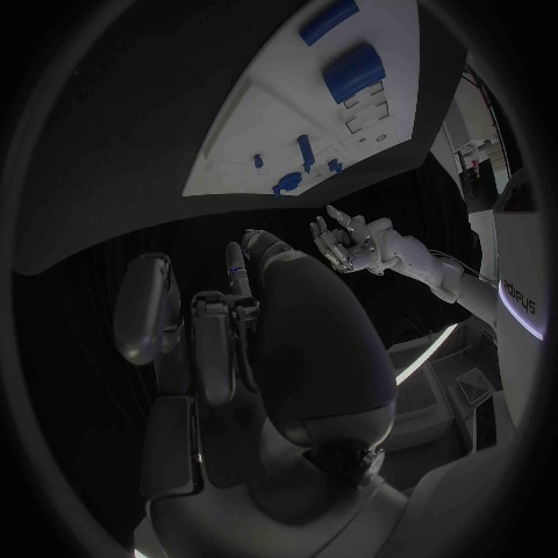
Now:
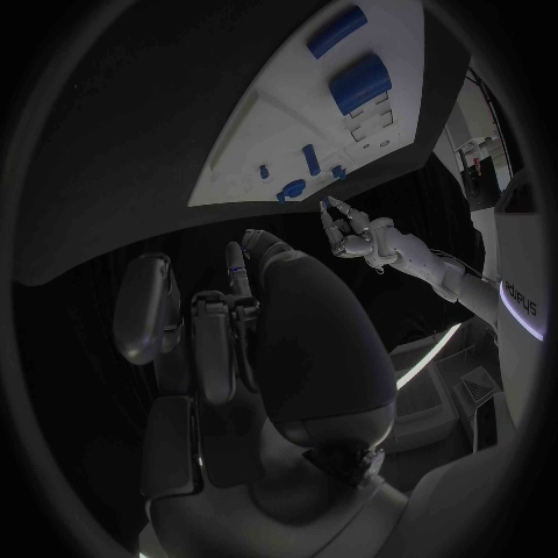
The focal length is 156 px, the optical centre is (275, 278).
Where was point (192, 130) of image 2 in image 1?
[186, 117]
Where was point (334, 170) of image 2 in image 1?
[330, 163]
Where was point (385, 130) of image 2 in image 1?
[381, 123]
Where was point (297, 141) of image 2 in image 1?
[291, 130]
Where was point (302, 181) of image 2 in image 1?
[298, 175]
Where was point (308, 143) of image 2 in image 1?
[303, 133]
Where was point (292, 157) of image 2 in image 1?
[287, 148]
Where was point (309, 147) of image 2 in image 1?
[304, 137]
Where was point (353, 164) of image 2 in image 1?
[350, 159]
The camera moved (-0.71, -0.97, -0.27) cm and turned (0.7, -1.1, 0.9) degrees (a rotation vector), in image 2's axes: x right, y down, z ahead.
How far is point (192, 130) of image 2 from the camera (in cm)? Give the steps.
Match in image 1: (186, 117)
Lens distortion: too large to triangulate
Estimated depth ≈ 12.5 cm
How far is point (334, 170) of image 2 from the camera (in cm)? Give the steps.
Match in image 1: (330, 163)
Lens distortion: too large to triangulate
Estimated depth ≈ 31.3 cm
